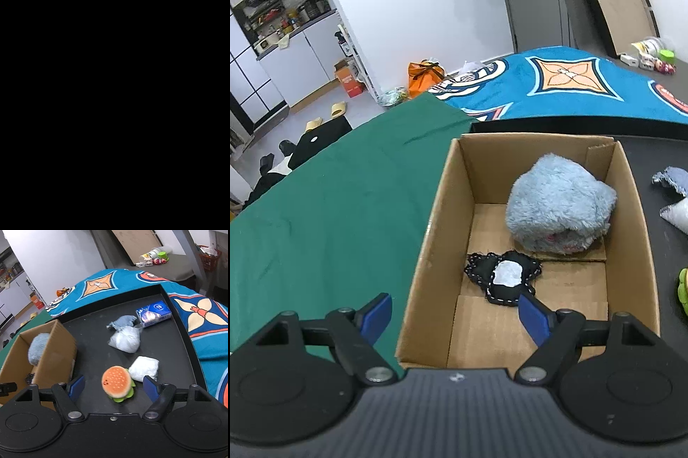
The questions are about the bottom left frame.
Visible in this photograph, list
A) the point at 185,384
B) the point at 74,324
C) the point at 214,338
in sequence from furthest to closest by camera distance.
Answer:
the point at 74,324
the point at 214,338
the point at 185,384

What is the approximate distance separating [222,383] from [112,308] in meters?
0.33

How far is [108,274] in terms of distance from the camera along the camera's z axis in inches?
21.88

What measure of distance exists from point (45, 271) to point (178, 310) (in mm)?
1477

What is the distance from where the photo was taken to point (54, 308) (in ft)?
1.81

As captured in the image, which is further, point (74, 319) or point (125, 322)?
point (74, 319)

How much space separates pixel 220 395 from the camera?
0.15 metres

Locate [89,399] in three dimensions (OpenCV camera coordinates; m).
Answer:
(-0.046, 0.103, 0.222)

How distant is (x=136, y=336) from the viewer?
0.23m

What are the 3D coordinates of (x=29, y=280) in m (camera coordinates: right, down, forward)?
(-0.981, -0.744, 1.147)

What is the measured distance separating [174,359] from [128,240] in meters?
0.76

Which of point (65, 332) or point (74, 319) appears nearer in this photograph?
point (65, 332)

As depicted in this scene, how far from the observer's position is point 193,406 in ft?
0.18

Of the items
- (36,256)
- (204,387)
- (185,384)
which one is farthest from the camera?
(36,256)

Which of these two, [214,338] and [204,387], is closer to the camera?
[204,387]

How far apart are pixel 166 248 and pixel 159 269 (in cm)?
33.1

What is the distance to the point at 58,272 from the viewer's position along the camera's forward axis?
1.26 m

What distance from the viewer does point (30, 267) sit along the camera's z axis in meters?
1.04

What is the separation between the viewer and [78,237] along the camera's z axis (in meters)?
1.11

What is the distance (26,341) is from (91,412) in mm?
255

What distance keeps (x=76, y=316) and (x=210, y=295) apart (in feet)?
2.24

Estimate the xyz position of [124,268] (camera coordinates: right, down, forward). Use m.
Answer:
(0.059, -0.439, 0.665)

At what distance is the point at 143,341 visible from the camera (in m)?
0.26
